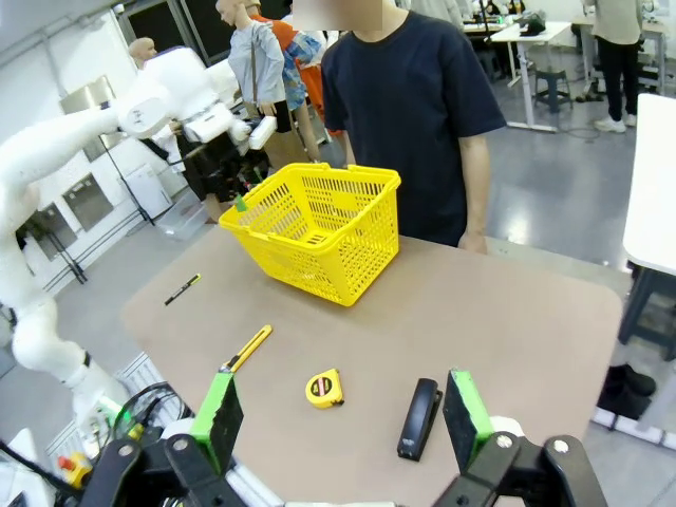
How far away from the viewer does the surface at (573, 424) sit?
0.441 m

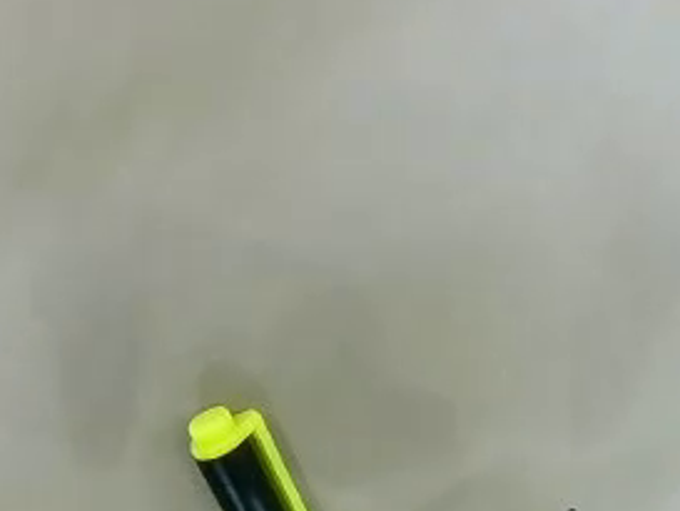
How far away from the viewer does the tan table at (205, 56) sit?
0.143 m

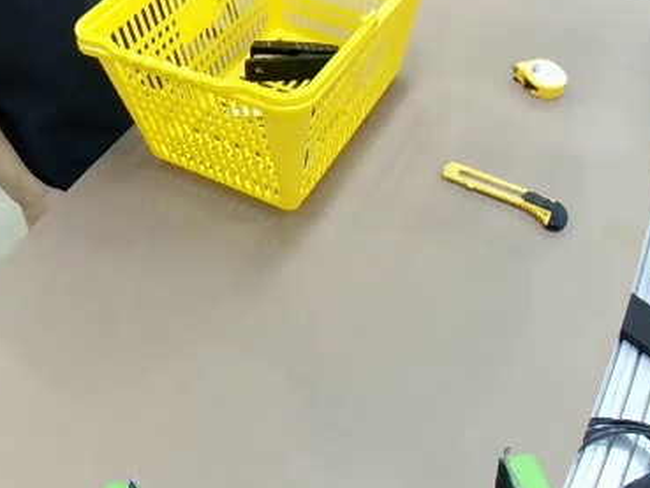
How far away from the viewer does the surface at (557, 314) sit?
0.593 m

